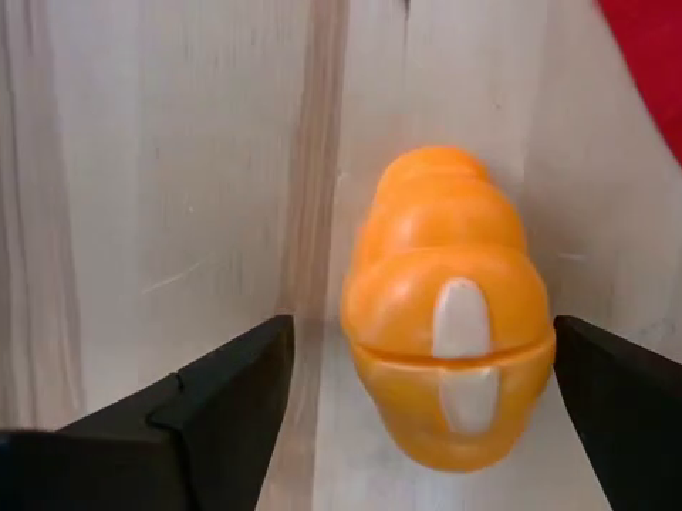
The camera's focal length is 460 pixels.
[INFO] the orange toy fruit seen at column 446, row 321 width, estimated: 1.4 inches
[INFO] the orange toy fruit seen at column 446, row 321 measured length: 2.5 inches
[INFO] the orange toy fruit seen at column 446, row 321 z distance from camera: 3.1 inches
